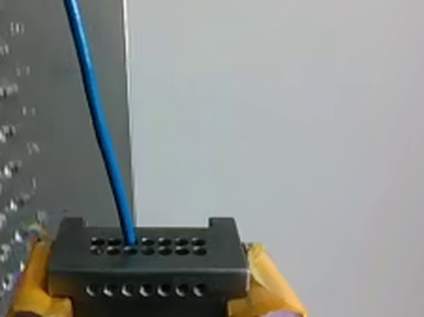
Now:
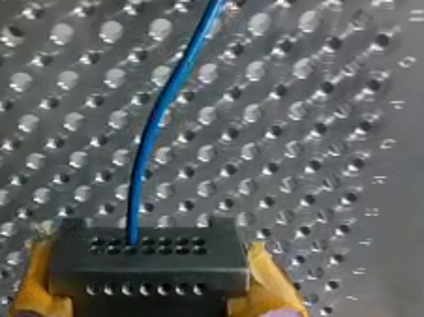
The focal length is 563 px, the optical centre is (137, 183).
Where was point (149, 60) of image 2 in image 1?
out of view
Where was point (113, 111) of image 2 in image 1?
out of view
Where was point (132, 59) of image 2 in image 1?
out of view
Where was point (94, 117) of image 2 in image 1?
out of view
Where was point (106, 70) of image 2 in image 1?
out of view
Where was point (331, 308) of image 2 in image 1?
out of view
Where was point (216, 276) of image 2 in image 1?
moved
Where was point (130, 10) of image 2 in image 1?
out of view
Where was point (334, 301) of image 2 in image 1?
out of view
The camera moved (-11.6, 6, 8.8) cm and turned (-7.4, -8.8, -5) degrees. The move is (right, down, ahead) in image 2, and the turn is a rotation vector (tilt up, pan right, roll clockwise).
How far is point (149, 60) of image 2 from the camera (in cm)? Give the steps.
Match in image 1: out of view, so can't triangulate
Estimated depth ≈ 23.7 cm
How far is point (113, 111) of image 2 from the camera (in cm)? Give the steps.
Match in image 1: out of view, so can't triangulate
Estimated depth ≈ 25.0 cm
